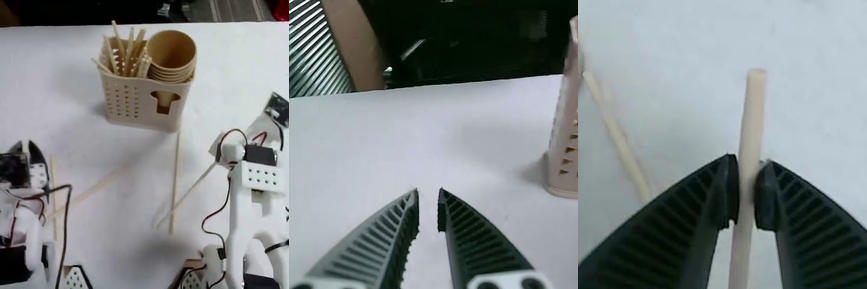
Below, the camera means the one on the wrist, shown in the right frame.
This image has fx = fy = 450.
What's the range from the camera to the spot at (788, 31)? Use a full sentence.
In this image, the depth of the spot at (788, 31) is roughly 181 millimetres.

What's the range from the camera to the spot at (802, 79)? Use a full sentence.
In this image, the depth of the spot at (802, 79) is roughly 181 millimetres.

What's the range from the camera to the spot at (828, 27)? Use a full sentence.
In this image, the depth of the spot at (828, 27) is roughly 176 millimetres.

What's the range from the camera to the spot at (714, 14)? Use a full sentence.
In this image, the depth of the spot at (714, 14) is roughly 190 millimetres.

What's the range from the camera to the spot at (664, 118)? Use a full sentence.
In this image, the depth of the spot at (664, 118) is roughly 202 millimetres.

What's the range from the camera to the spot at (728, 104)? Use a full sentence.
In this image, the depth of the spot at (728, 104) is roughly 193 millimetres.

